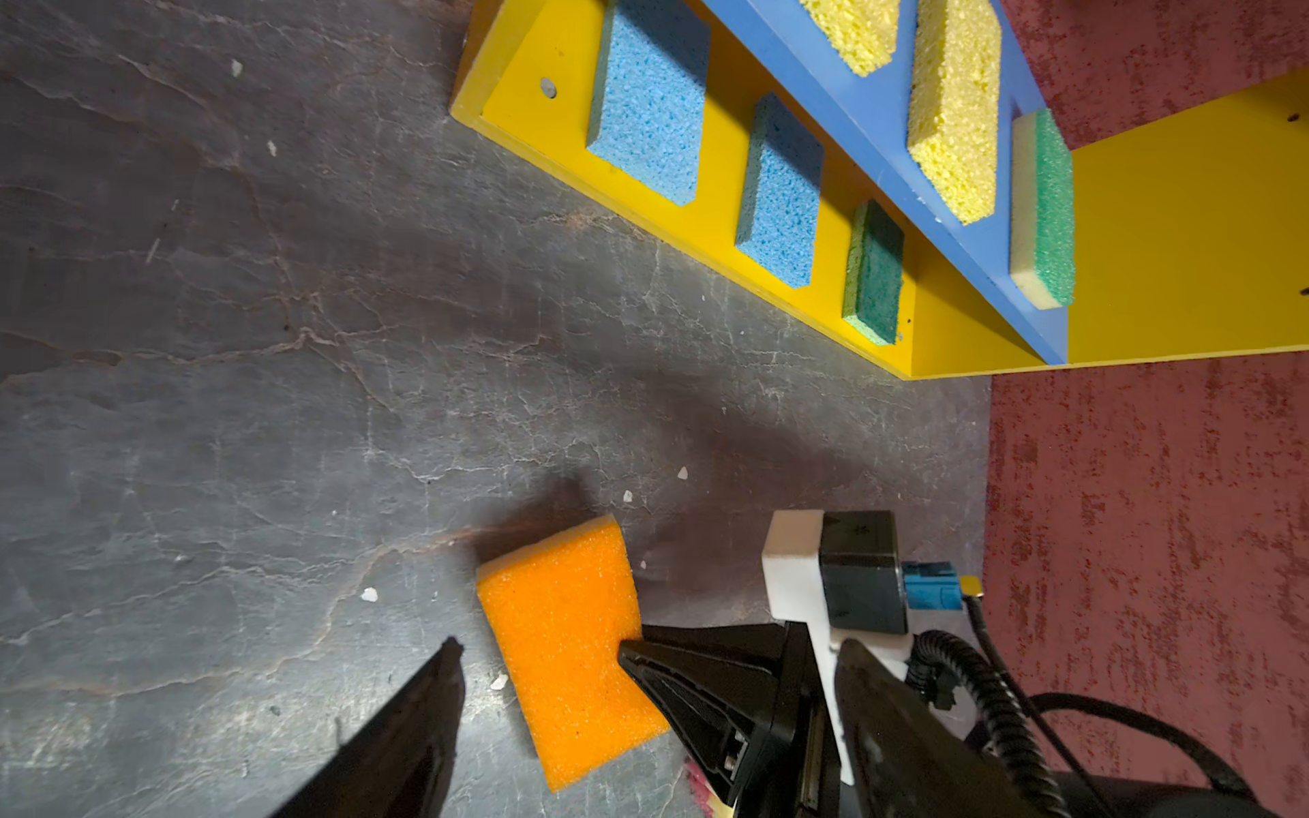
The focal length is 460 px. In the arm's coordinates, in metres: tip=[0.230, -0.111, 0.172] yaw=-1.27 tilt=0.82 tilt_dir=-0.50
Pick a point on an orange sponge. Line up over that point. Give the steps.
Orange sponge: at (556, 592)
Spot straight below the gripper: (435, 539)
Gap right in the picture ≈ 0.045 m
Gap up in the picture ≈ -0.022 m
Picture right, in the arm's axes = (cos(yaw), sin(yaw)) = (cos(-1.27), sin(-1.27)) = (0.296, -0.955)
Picture up, in the arm's axes = (-sin(yaw), cos(yaw)) = (0.955, 0.296)
Move = gap right · picture right + gap up · picture up = 0.045 · (0.296, -0.955) + (-0.022) · (0.955, 0.296) = (-0.008, -0.049) m
New position = tip + move = (0.230, -0.111) + (-0.008, -0.049) = (0.222, -0.160) m
Length of the move = √((-0.008)² + (-0.049)²) = 0.050 m
Lined up before the move (within 0.02 m)? 0.050 ≥ 0.02, so no
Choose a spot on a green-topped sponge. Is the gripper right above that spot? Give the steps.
Green-topped sponge: at (1043, 270)
Spot straight below the gripper: (435, 539)
Gap right in the picture ≈ 0.338 m
Gap up in the picture ≈ 0.151 m
Picture right, in the arm's axes = (cos(yaw), sin(yaw)) = (cos(-1.27), sin(-1.27)) = (0.296, -0.955)
Picture up, in the arm's axes = (-sin(yaw), cos(yaw)) = (0.955, 0.296)
Move = gap right · picture right + gap up · picture up = 0.338 · (0.296, -0.955) + 0.151 · (0.955, 0.296) = (0.244, -0.278) m
New position = tip + move = (0.230, -0.111) + (0.244, -0.278) = (0.474, -0.389) m
Length of the move = √(0.244² + (-0.278)²) = 0.370 m
Lined up (within 0.02 m)? 0.370 ≥ 0.02, so no
